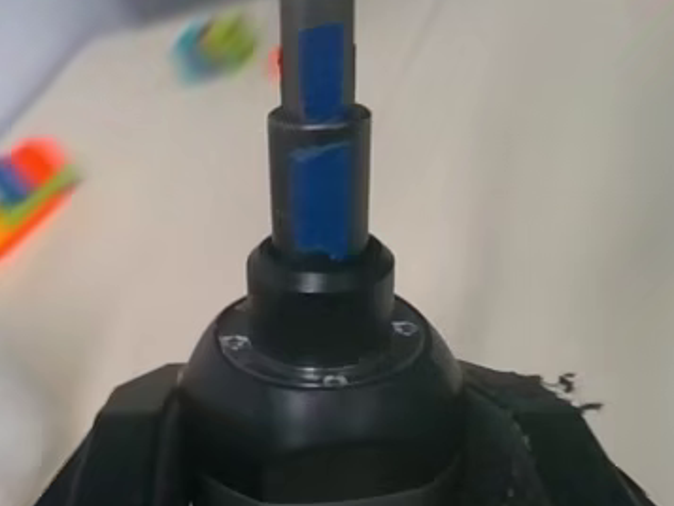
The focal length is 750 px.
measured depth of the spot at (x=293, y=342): 7.9 cm
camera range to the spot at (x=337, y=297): 7.8 cm
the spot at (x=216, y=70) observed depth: 55.2 cm
